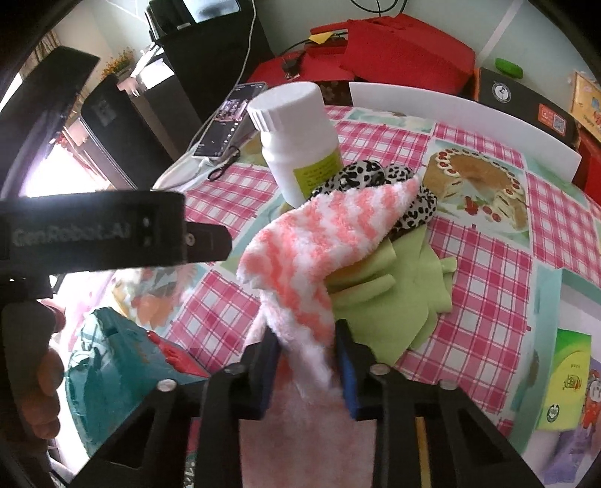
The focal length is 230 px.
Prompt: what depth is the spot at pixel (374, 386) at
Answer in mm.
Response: 71 mm

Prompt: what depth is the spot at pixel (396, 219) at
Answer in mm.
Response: 134 mm

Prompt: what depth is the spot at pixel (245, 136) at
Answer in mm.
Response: 310 mm

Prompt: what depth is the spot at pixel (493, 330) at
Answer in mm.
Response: 105 mm

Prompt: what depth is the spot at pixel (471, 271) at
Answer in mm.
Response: 130 mm

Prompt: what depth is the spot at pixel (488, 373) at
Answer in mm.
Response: 93 mm

